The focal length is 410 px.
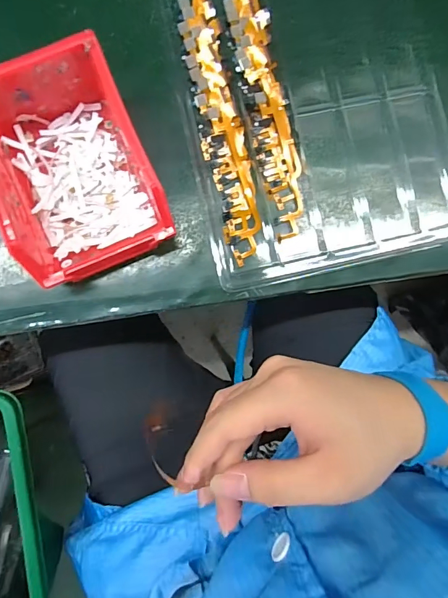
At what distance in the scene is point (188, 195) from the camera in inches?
13.13

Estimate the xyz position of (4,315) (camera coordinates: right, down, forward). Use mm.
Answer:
(-176, 13, 320)

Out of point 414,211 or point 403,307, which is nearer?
point 414,211

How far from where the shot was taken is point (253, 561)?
0.998ft

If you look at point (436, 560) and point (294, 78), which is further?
point (294, 78)

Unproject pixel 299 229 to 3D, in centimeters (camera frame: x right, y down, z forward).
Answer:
(6.3, -5.8, 33.9)

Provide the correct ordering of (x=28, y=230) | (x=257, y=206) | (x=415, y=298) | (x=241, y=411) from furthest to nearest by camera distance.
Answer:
(x=415, y=298) → (x=257, y=206) → (x=28, y=230) → (x=241, y=411)

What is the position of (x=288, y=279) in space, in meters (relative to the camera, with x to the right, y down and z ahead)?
(0.054, -0.017, 0.340)

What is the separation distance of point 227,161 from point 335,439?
0.233 metres

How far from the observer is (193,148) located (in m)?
0.331

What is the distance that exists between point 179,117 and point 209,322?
28.91 inches

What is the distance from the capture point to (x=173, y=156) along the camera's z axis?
0.335 metres

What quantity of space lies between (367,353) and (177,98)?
33.9cm

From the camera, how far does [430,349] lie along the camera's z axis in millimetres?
1094

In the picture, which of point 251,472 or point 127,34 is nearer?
point 251,472

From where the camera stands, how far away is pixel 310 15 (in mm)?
350

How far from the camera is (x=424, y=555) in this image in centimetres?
22.6

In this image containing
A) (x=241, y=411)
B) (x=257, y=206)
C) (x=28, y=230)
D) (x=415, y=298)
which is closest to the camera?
(x=241, y=411)

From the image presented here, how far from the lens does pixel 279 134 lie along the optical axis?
1.109ft

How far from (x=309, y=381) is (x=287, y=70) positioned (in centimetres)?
27.2

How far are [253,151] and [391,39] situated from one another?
0.165 metres

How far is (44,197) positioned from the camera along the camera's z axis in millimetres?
310

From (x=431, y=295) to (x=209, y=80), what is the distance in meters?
0.876
